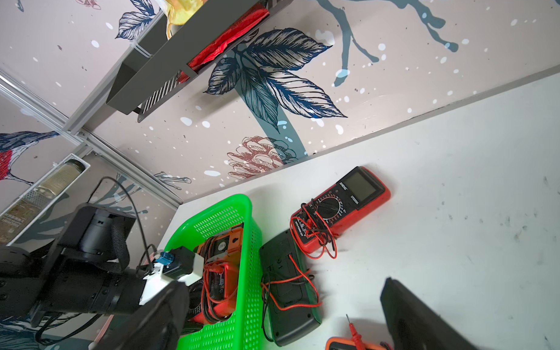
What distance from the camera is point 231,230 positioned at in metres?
0.497

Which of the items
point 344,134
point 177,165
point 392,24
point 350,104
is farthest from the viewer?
point 177,165

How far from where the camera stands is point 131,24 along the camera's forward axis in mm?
453

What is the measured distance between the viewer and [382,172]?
41.7 cm

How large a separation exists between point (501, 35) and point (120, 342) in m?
0.623

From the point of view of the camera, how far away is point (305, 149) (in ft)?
2.014

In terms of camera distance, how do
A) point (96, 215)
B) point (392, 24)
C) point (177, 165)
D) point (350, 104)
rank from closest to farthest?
1. point (96, 215)
2. point (392, 24)
3. point (350, 104)
4. point (177, 165)

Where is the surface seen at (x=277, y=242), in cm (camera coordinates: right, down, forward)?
(-0.5, 13.0, 42.0)

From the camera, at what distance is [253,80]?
0.509m

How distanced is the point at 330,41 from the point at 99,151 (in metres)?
0.802

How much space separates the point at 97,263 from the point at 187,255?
0.373ft

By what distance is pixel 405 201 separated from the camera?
35.7 cm

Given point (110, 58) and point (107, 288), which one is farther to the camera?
point (110, 58)

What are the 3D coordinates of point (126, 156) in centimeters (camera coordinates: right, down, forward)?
(-57.5, -6.5, 77.0)

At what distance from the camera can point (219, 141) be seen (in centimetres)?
65.8

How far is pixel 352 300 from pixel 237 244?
0.259 m

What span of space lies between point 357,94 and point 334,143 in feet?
0.447

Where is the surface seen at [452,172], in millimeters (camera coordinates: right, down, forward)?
(294, -4, 342)

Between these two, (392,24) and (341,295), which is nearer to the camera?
(341,295)

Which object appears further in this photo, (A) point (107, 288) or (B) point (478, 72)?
(B) point (478, 72)

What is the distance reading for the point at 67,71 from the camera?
0.549 metres

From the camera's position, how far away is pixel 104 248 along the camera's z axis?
0.916 ft

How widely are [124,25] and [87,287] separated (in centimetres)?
49.5
